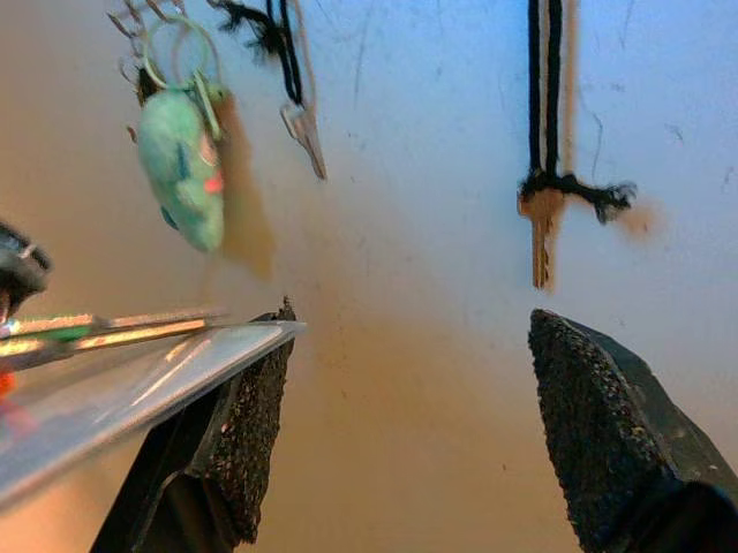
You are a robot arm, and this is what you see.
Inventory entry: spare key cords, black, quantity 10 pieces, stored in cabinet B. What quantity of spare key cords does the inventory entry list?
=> 10 pieces
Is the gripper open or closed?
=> The gripper is open.
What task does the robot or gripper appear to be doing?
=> It seems to be reaching for a key hanging on a cord.
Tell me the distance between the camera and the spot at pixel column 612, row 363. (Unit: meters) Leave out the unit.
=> 0.08
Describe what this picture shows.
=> Two dark, rough-textured gripper fingers face a pale surface where keys on black cords and a green plush-looking trinket hang, with a clear-edged holder of pen-like items at the left.
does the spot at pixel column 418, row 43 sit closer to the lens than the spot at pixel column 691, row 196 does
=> no
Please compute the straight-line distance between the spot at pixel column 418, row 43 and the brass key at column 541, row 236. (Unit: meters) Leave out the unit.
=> 0.09
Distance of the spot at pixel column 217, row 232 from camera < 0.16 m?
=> no
